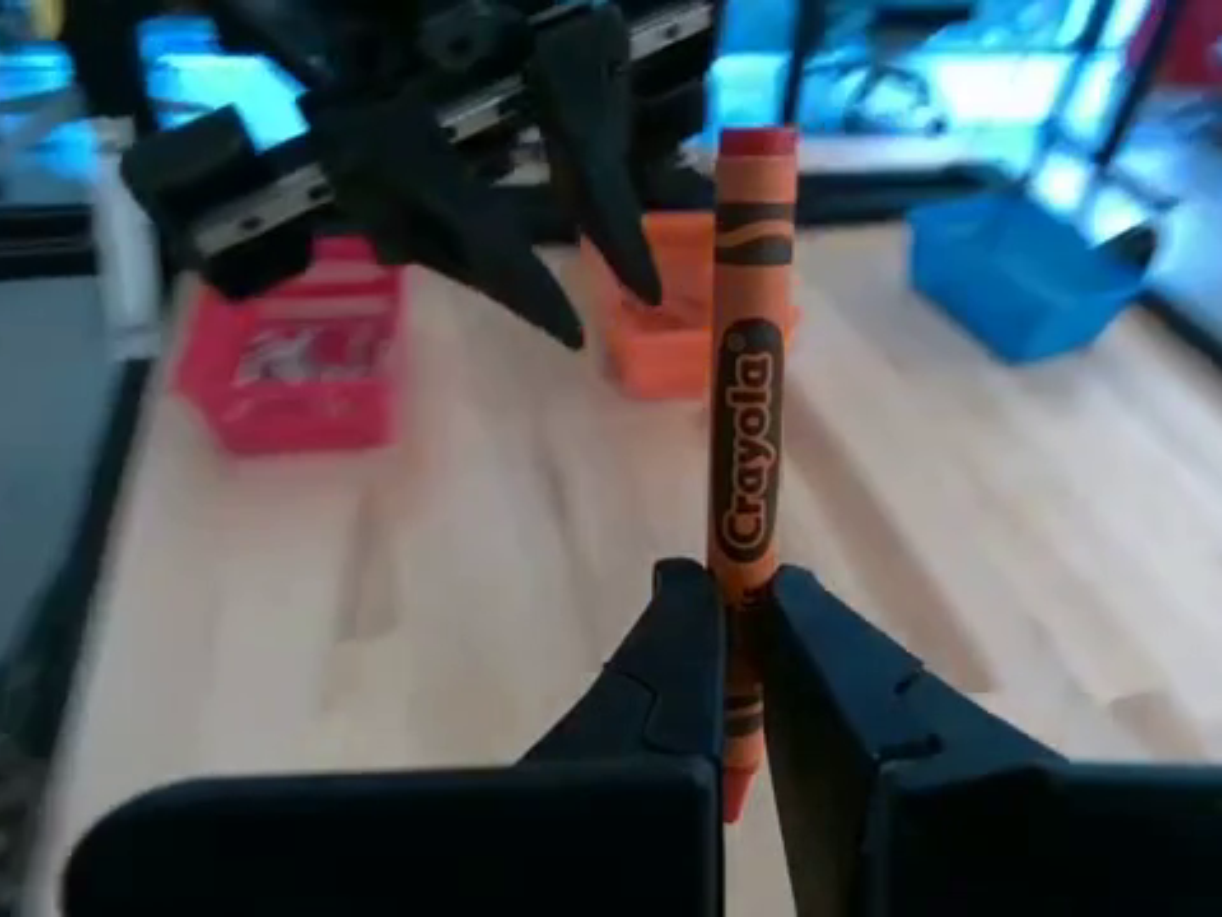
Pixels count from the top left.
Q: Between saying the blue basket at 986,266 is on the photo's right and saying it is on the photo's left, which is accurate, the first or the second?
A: the first
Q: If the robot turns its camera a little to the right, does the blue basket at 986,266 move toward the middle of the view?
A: yes
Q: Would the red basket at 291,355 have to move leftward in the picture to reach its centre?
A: no
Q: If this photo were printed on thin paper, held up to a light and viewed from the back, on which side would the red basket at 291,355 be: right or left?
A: right
